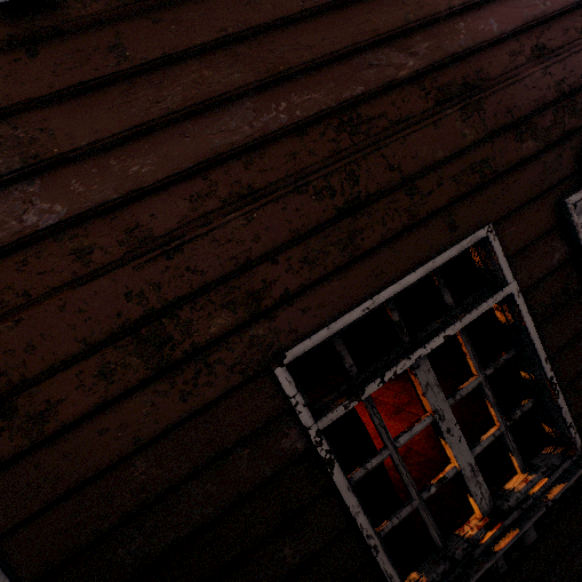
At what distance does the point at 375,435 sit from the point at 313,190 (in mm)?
4034

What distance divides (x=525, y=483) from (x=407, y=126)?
6.80ft

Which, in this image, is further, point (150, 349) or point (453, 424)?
point (453, 424)

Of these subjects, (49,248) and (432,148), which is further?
(432,148)

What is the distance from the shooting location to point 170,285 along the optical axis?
4.70 ft

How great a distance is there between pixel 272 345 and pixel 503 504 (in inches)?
64.8

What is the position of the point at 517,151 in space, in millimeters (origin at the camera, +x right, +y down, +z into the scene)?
(1252, -769, 2167)

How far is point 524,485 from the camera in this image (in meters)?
2.11

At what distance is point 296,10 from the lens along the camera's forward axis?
5.57 feet

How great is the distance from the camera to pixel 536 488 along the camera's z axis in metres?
2.07

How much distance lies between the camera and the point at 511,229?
2137mm

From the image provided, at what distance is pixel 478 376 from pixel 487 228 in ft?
2.66

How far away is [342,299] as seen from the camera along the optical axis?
1721 millimetres

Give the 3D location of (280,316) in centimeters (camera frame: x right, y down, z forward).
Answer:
(-5, 12, 161)

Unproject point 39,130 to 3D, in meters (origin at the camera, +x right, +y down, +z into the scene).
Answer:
(-0.91, -0.58, 1.30)

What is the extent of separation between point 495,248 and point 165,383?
5.92 feet

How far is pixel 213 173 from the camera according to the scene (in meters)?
1.54

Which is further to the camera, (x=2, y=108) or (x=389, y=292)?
(x=389, y=292)

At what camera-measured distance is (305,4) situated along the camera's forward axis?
5.64 feet

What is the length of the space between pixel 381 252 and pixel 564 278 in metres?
1.26

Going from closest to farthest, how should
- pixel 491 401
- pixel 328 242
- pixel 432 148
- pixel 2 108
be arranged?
pixel 2 108, pixel 328 242, pixel 432 148, pixel 491 401

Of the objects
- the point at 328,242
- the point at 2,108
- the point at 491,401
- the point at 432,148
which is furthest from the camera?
the point at 491,401

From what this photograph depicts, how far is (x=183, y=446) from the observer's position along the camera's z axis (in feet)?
4.68
